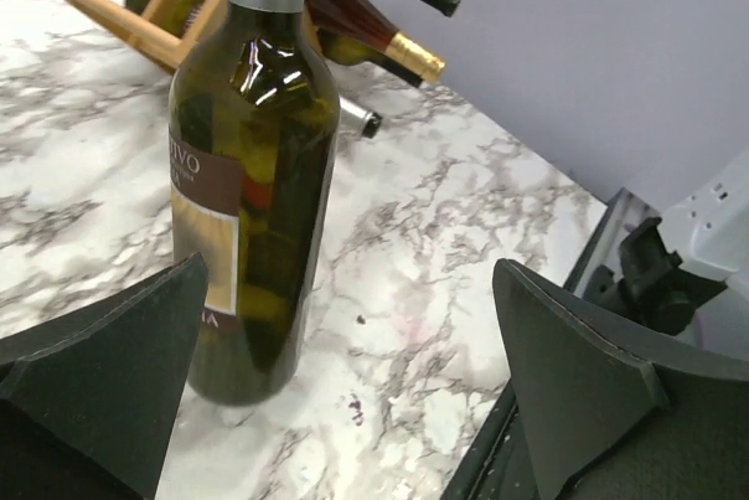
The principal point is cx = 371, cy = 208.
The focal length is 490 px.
Quick one: the wine bottle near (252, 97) relative to the gripper fingertips, in meters, axes x right, y down, z forward?

(-0.038, -0.060, 0.032)

